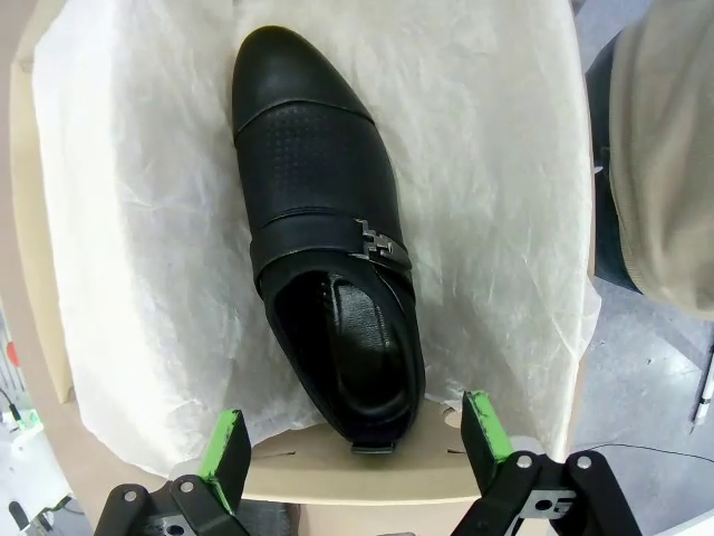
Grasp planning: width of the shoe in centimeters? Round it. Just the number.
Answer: 8
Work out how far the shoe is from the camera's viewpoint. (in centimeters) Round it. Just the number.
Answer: 19
